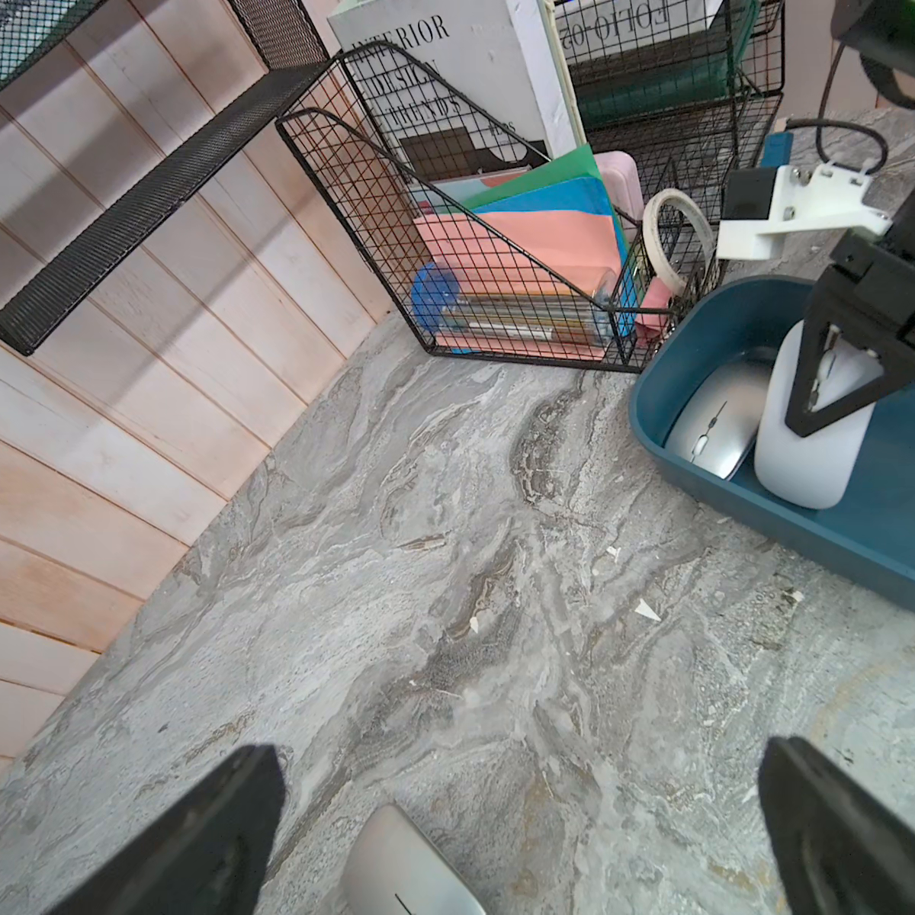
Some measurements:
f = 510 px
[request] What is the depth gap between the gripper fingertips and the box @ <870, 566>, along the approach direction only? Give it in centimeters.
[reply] 15.4cm
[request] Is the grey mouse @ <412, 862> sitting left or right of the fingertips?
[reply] left
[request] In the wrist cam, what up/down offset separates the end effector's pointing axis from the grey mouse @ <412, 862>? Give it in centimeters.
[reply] down: 24.6cm
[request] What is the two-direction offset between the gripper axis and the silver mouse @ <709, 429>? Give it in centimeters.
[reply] right: 13.7cm, then down: 5.7cm
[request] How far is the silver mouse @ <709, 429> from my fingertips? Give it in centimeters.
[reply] 31.7cm
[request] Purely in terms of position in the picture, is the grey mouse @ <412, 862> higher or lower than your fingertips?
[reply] lower
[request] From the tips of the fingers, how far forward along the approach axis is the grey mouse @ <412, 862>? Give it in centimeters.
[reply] 11.0cm
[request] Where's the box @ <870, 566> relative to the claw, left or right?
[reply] right
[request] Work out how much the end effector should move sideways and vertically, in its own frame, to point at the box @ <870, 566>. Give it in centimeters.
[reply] right: 18.2cm, then down: 7.5cm
